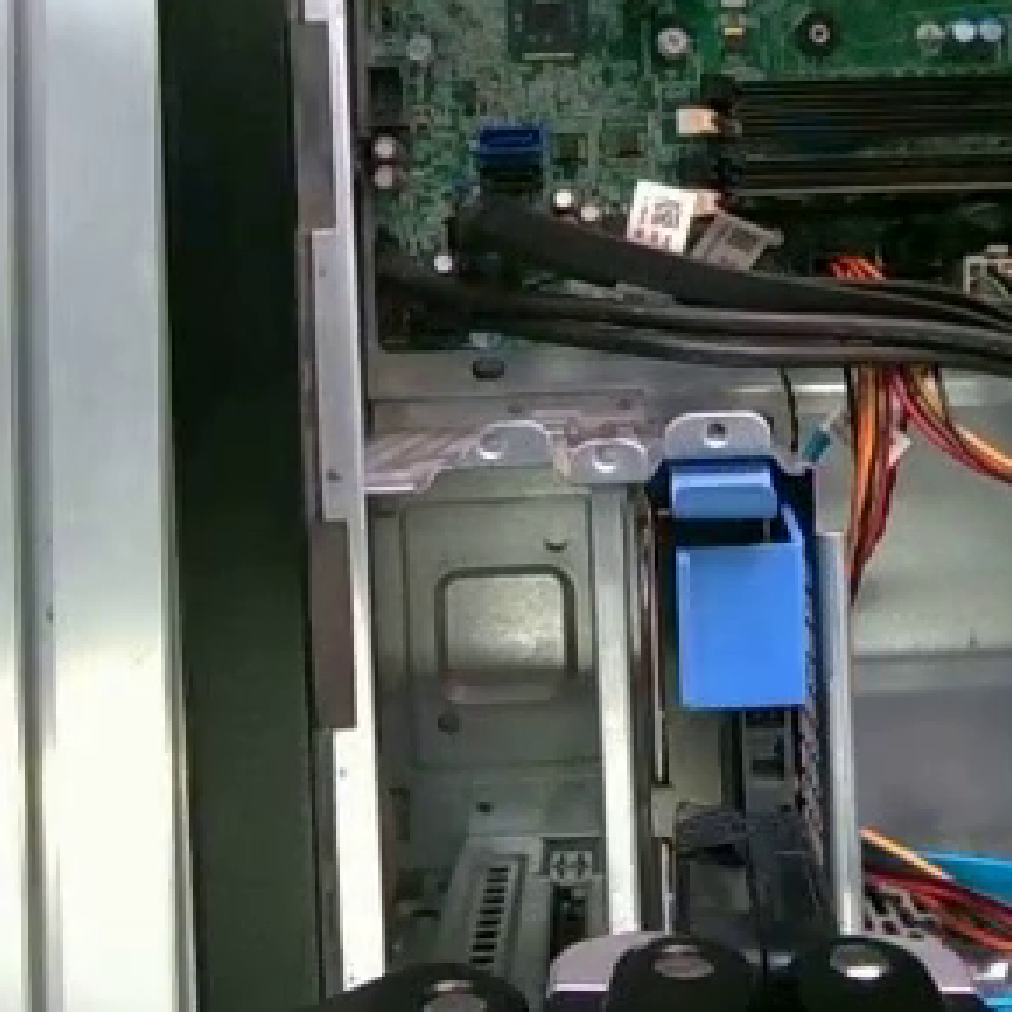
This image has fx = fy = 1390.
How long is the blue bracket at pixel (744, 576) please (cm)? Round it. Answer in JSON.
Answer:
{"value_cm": 4}
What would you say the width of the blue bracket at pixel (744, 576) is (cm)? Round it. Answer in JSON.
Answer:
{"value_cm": 2}
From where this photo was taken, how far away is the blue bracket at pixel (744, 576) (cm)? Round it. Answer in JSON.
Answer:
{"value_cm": 22}
